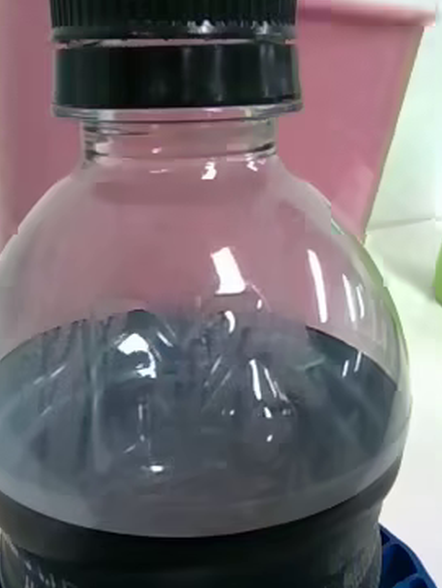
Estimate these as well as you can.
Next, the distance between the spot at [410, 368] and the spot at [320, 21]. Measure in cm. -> 32.1 cm
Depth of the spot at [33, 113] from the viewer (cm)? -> 20.5 cm
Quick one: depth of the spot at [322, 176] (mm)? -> 209 mm
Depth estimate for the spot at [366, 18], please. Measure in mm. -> 188 mm
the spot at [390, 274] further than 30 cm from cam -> Yes
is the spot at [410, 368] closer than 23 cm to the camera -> No
